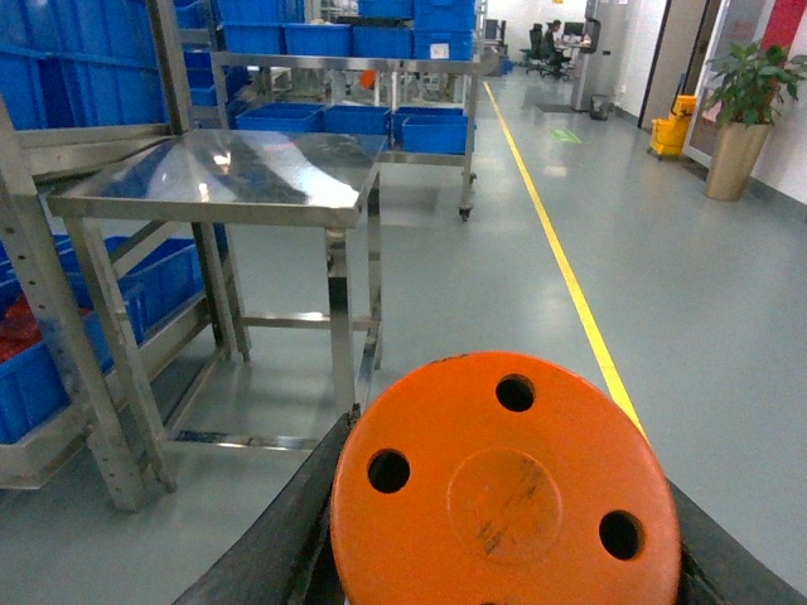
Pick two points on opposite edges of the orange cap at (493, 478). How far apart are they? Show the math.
Actual size ≈ 4.5 cm
Edges: (334, 478), (663, 478)
Size in the image = 663 - 334 = 329 px
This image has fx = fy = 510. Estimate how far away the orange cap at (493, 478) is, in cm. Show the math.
Depth = focal length × actual size / size in the image = 510 × 4.5 / 329 = 7.0 cm
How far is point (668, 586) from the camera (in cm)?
6.2
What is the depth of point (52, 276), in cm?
90.2
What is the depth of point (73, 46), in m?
1.06
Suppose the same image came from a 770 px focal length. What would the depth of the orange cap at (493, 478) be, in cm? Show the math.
Depth = focal length × actual size / size in the image = 770 × 4.5 / 329 = 10.5 cm
